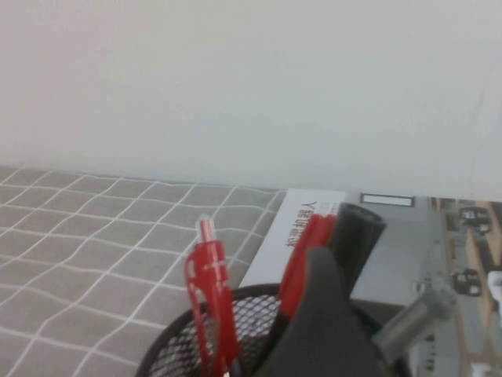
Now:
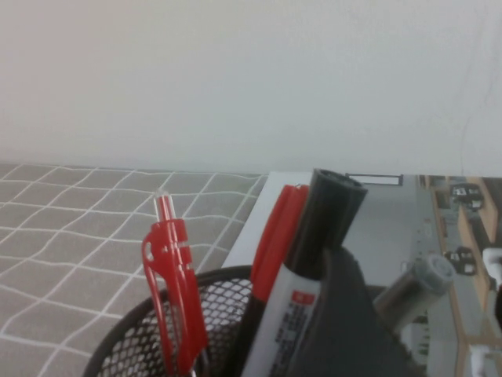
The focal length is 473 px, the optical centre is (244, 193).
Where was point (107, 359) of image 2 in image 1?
[154, 364]
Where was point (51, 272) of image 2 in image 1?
[81, 278]
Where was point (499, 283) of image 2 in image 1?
[501, 305]
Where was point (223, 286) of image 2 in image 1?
[253, 301]
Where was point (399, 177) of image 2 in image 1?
[411, 199]
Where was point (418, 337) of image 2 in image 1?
[425, 354]
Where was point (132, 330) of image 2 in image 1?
[175, 338]
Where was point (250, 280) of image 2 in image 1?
[277, 297]
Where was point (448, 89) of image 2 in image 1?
[460, 117]
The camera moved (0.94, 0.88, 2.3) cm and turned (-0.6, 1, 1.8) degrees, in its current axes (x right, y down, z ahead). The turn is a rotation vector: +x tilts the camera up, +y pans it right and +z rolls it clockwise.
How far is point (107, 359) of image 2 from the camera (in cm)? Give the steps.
In image 1: (154, 364)
Lens distortion: small
Without the rotation = (154, 364) rotated by (0.6, -1, -1.8) degrees = (151, 362)
Disparity in x = 151 − 107 = 44 px
Pixels from centre = 151 − 244 = -93 px
Depth = (focal length × move right − pixels from centre × move ahead) / disparity = (473 × 0.94 − (-93) × 2.3) / 44 = (444.62 − (-213.9)) / 44 = 658.52 / 44 = 15.0 cm
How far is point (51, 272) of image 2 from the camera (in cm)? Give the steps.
In image 1: (81, 278)
Lens distortion: small
Without the rotation = (81, 278) rotated by (0.6, -1, -1.8) degrees = (75, 279)
Disparity in x = 75 − 51 = 24 px
Pixels from centre = 75 − 244 = -169 px
Depth = (focal length × move right − pixels from centre × move ahead) / disparity = (473 × 0.94 − (-169) × 2.3) / 24 = (444.62 − (-388.7)) / 24 = 833.32 / 24 = 34.7 cm
